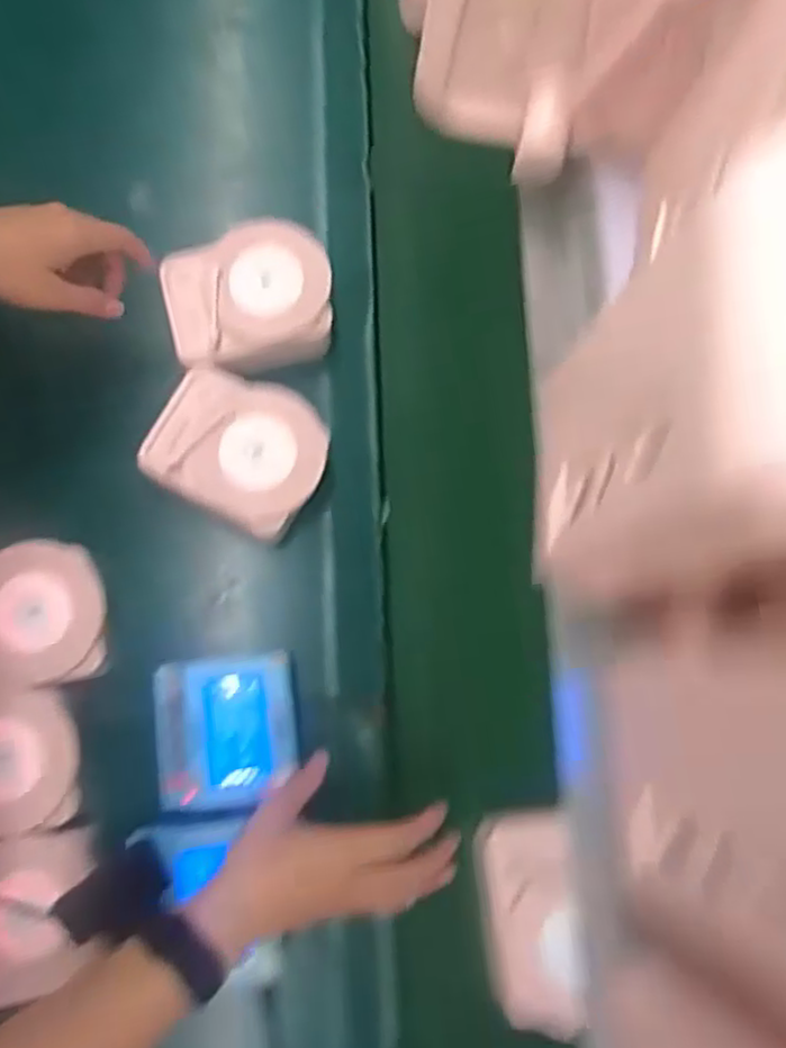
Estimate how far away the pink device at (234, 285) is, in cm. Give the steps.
Opposite edges: (161, 292), (332, 292)
Physical size ≈ 13.7 cm
Apparent size = 332 − 161 = 171 px
Focal length ≈ 780 px
Depth = focal length × physical size ÷ apparent size = 780 × 13.7 ÷ 171 = 62.5 cm
